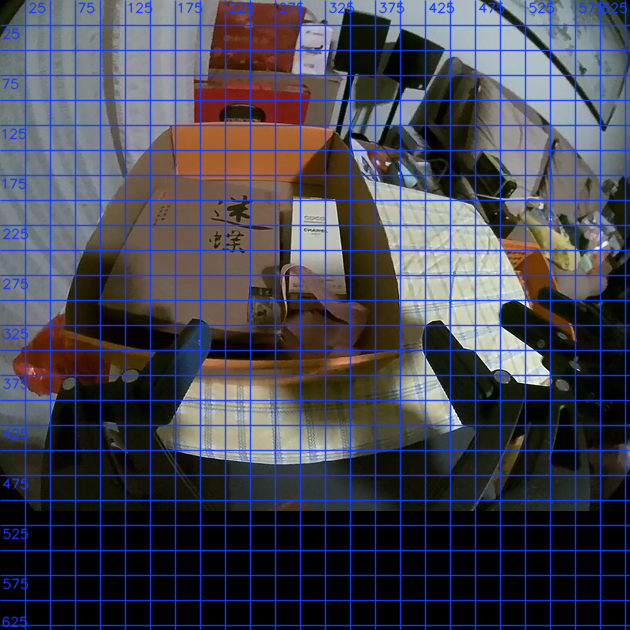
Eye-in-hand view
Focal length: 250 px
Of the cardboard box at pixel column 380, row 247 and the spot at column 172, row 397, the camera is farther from the cardboard box at pixel column 380, row 247.
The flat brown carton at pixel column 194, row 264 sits 20 centimeters from the camera.
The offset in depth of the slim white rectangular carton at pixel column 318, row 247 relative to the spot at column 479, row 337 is -4 centimeters.
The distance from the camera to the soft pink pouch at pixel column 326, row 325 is 21 centimeters.
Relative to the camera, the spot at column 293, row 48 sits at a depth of 51 centimeters.
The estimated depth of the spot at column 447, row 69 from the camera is 79 centimeters.
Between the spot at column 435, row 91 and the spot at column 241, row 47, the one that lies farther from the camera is the spot at column 435, row 91.
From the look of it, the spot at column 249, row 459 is 15 centimeters from the camera.
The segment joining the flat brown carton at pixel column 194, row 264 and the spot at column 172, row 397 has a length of 15 centimeters.
